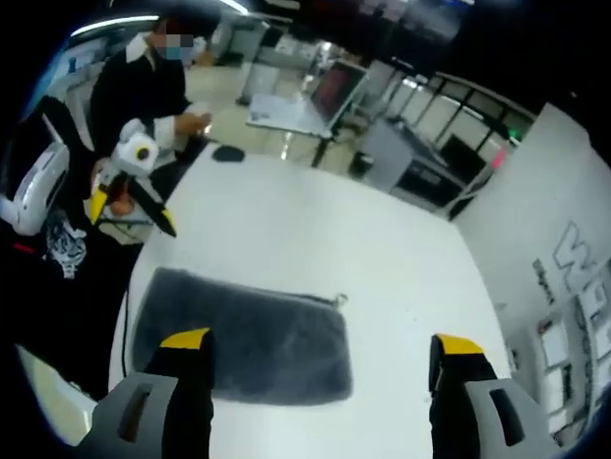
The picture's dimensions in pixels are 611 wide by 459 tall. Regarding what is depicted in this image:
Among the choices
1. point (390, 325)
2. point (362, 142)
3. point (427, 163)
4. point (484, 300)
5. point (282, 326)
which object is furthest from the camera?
point (362, 142)

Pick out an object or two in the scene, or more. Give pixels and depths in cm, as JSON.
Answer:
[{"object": "grey folded towel", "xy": [244, 335], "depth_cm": 26.3}]

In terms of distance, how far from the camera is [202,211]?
1.362 ft

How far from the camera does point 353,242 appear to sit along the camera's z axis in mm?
514

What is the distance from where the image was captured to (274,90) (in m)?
2.962

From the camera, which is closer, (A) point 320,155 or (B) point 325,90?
(B) point 325,90

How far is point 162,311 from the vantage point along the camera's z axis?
9.12 inches

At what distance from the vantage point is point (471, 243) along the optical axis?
6.460ft

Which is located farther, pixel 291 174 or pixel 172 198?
pixel 291 174

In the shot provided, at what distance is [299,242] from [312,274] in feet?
0.256

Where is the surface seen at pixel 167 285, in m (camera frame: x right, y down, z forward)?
(-0.212, 0.081, 0.259)

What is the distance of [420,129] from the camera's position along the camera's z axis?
388.3 centimetres

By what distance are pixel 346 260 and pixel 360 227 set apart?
0.139 m

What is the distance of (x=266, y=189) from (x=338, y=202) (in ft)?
0.705

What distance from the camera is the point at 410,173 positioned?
1.989m

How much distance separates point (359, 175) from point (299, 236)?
2.188m

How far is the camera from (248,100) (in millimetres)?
2928

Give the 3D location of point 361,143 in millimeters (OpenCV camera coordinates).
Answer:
(812, -1284, 2822)
